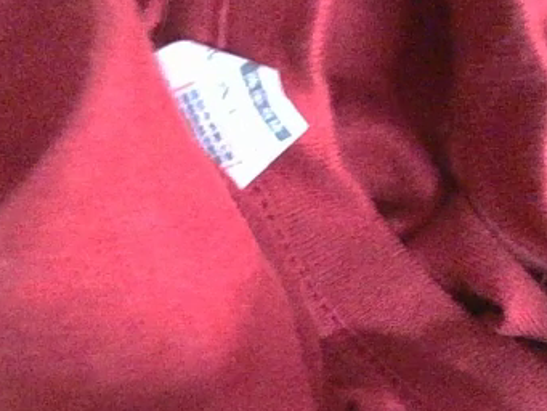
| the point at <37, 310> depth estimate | 5.7cm |
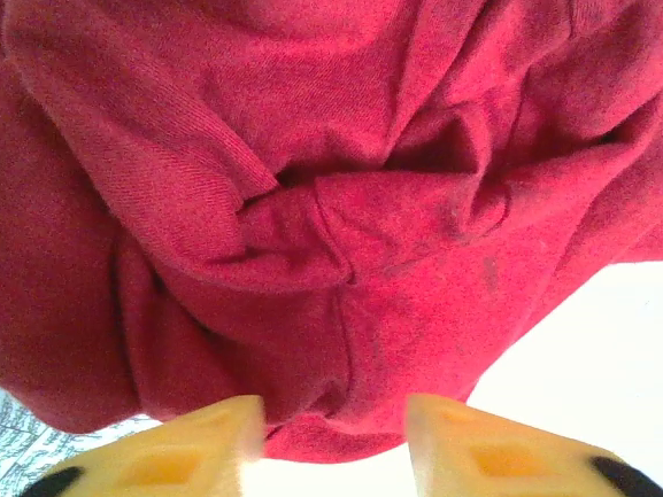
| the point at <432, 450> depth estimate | 7.3cm |
